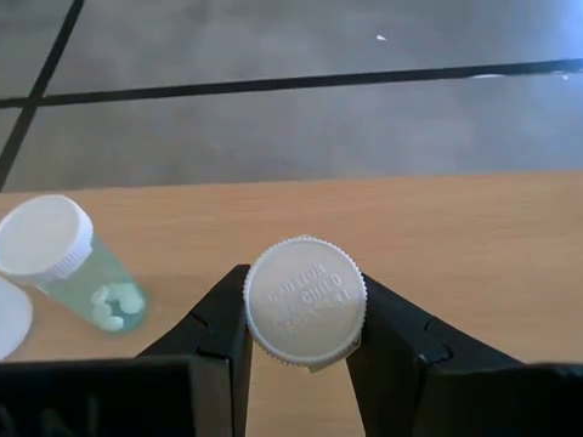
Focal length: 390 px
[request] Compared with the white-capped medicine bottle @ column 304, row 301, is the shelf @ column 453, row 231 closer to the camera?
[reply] no
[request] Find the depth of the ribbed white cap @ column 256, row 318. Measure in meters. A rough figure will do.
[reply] Looks like 0.08 meters.
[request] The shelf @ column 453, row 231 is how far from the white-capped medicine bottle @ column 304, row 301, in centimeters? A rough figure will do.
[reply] Somewhere around 11 centimeters.
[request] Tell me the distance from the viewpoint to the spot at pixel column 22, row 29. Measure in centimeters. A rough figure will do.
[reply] The depth is 209 centimeters.
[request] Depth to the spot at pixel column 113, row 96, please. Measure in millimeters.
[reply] The camera is 1735 millimeters from the spot at pixel column 113, row 96.
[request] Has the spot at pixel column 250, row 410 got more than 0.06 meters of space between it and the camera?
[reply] yes
